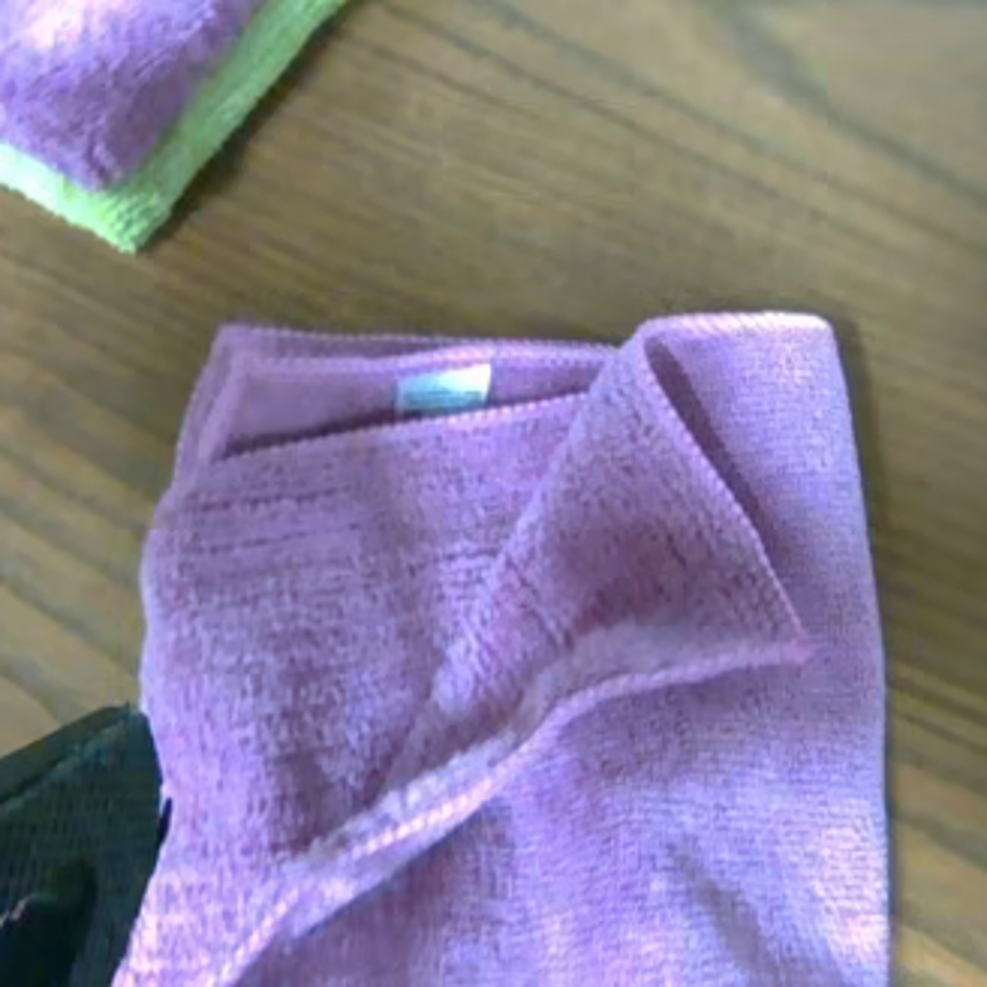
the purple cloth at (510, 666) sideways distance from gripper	Left 2.4 cm
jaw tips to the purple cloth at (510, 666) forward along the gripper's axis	8.8 cm
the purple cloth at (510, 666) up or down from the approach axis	Down
